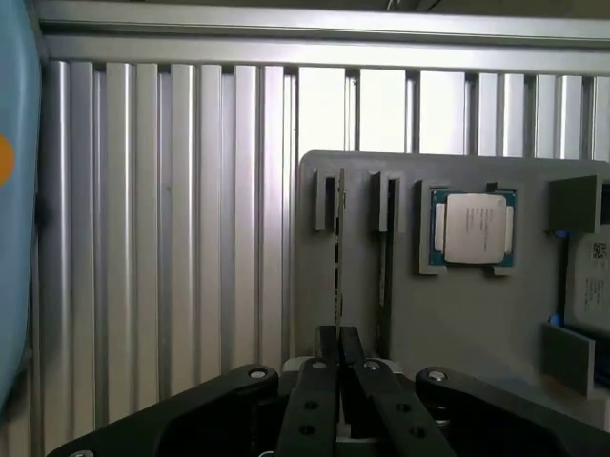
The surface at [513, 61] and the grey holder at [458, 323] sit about 17.7 centimetres from each other.
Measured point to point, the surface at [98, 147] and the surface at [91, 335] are 12.1 centimetres apart.
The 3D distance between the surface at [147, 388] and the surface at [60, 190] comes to 13.8 centimetres.
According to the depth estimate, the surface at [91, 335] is 23.7 centimetres from the camera.
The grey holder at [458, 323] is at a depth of 23.8 centimetres.
